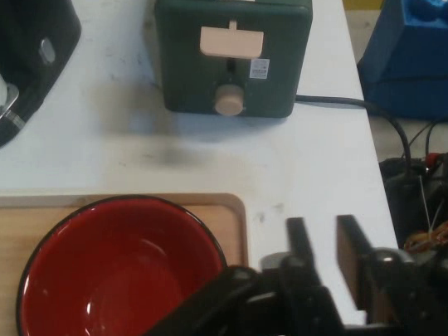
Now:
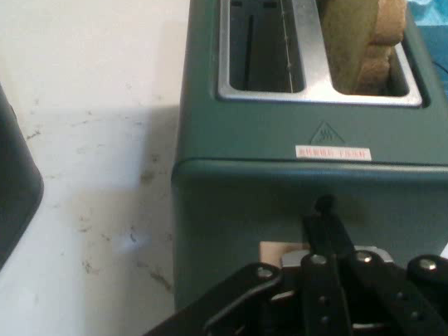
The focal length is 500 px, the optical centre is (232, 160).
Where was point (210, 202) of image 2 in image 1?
[174, 22]
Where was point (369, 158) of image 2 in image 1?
[254, 0]
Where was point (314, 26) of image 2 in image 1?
out of view
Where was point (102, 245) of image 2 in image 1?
[120, 64]
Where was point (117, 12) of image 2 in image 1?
out of view
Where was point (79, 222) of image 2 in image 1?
[105, 50]
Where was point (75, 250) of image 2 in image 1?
[103, 66]
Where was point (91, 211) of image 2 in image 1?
[112, 44]
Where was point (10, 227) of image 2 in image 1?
[63, 49]
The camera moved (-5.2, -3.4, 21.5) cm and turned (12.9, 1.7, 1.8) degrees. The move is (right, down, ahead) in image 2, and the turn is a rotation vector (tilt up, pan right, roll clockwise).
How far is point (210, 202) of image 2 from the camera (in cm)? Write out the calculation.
Match in image 1: (174, 22)
Lens distortion: small
Corrected for the turn = (174, 22) rotated by (-12.9, -1.7, -1.8) degrees = (159, 140)
Shift in y = 140 - 202 = -62 px
Pixels from centre = 140 - 160 = -20 px
Depth = (focal length × move down - pixels from centre × move ahead) / shift = (500 × (-3.4) - (-20) × 21.5) / (-62) = (-1700 - (-430)) / (-62) = -1270 / (-62) = 20.5 cm
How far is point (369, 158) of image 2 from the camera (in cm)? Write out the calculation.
Match in image 1: (254, 0)
Lens distortion: small
Corrected for the turn = (254, 0) rotated by (-12.9, -1.7, -1.8) degrees = (235, 117)
Shift in x = 235 - 369 = -134 px
Pixels from centre = 235 - 232 = 3 px
Depth = (focal length × move right - pixels from centre × move ahead) / shift = (500 × (-5.2) - 3 × 21.5) / (-134) = (-2600 - 64.5) / (-134) = -2664.5 / (-134) = 19.9 cm
